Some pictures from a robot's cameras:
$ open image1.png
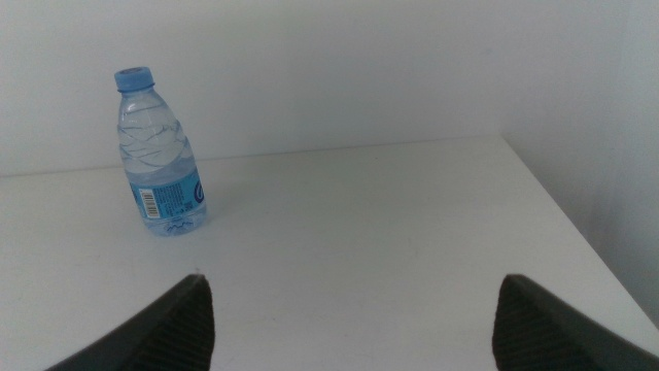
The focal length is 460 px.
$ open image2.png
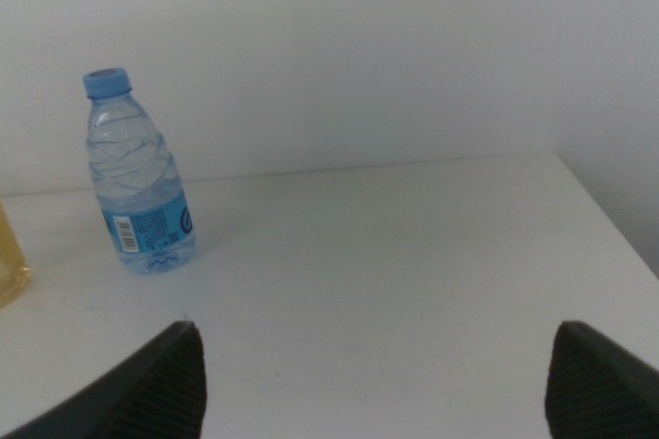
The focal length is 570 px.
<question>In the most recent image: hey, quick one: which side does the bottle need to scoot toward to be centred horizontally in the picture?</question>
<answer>right</answer>
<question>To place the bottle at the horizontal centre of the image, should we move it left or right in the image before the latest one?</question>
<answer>right</answer>
